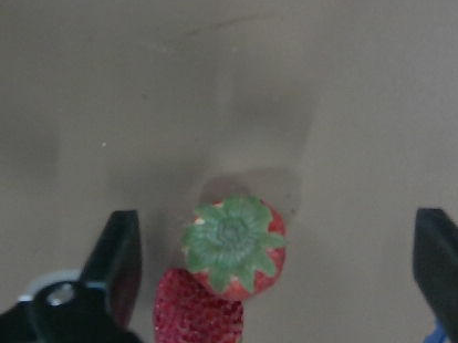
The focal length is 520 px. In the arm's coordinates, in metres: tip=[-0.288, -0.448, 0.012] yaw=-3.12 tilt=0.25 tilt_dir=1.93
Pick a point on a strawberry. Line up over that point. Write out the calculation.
Strawberry: at (233, 241)
Spot straight below the gripper: (276, 227)
Offset right in the picture ≈ -0.014 m
Offset up in the picture ≈ 0.002 m
Picture right, in the arm's axes = (cos(yaw), sin(yaw)) = (cos(-3.12), sin(-3.12)) = (-1.000, -0.022)
Picture up, in the arm's axes = (-sin(yaw), cos(yaw)) = (0.022, -1.000)
Move = offset right × picture right + offset up × picture up = -0.014 × (-1.000, -0.022) + 0.002 × (0.022, -1.000) = (0.014, -0.002) m
Target = tip + move = (-0.288, -0.448) + (0.014, -0.002) = (-0.274, -0.450) m
Length of the move = √(0.014² + (-0.002)²) = 0.014 m
Lined up before moving (within 0.02 m)? 0.014 < 0.02, so yes
